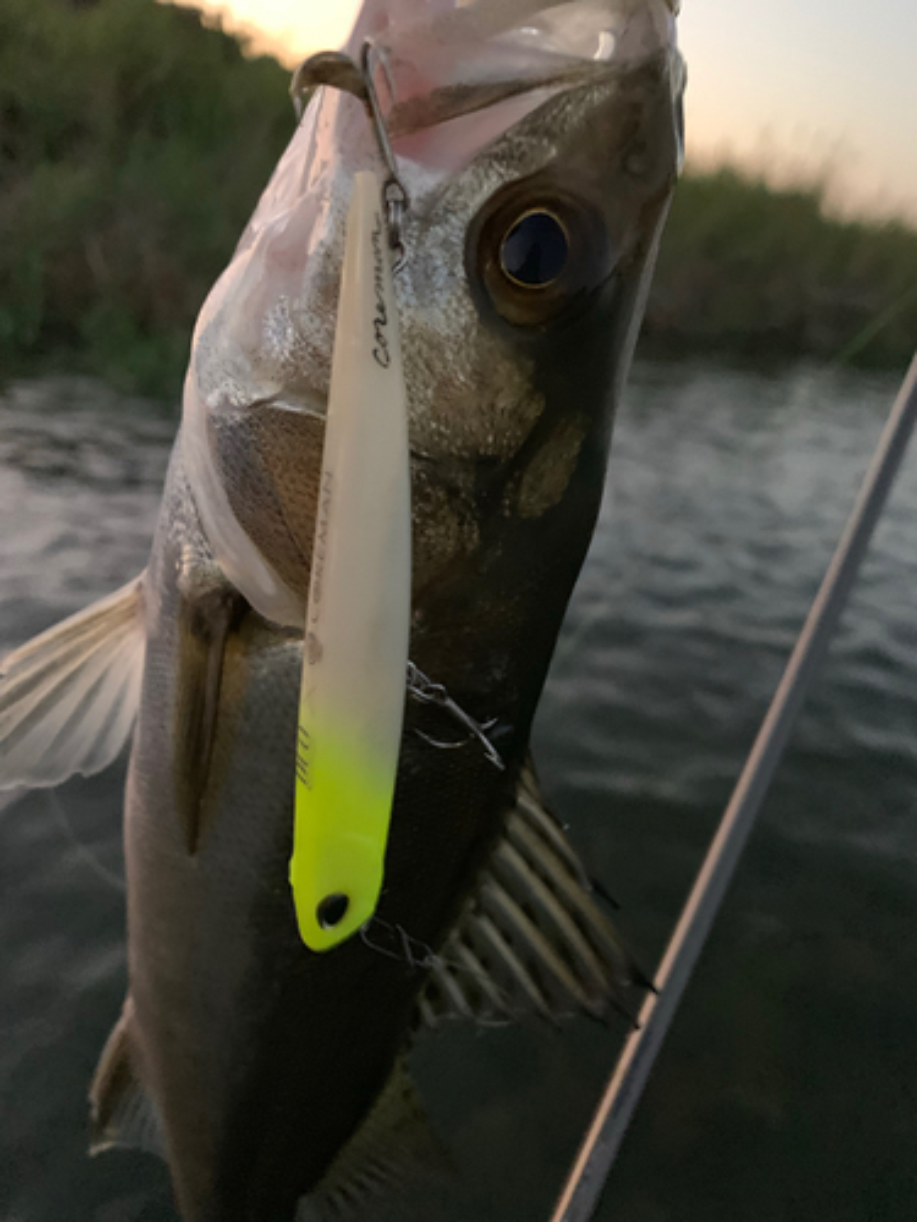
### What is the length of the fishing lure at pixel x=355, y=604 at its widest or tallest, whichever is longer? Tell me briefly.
Approximately 12.3 centimeters.

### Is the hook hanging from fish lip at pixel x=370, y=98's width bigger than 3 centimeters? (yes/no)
no

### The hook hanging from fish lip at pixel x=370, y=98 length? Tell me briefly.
Looks like 3.8 centimeters.

